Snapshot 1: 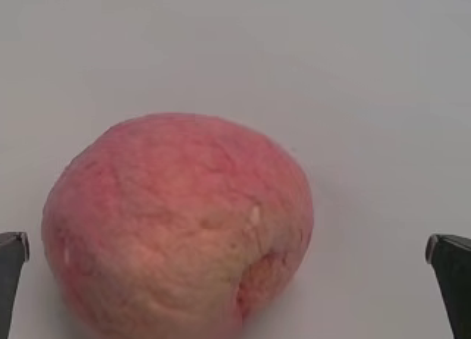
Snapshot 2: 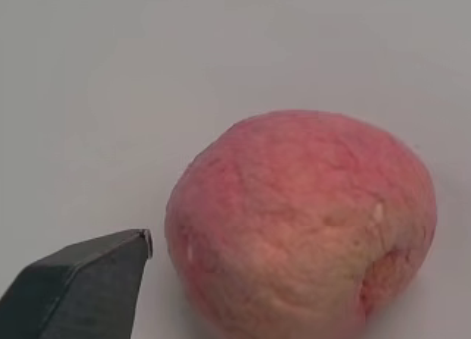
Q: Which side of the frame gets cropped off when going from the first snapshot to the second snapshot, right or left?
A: right
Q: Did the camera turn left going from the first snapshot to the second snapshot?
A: yes
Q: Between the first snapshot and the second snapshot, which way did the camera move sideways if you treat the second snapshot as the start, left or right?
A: right
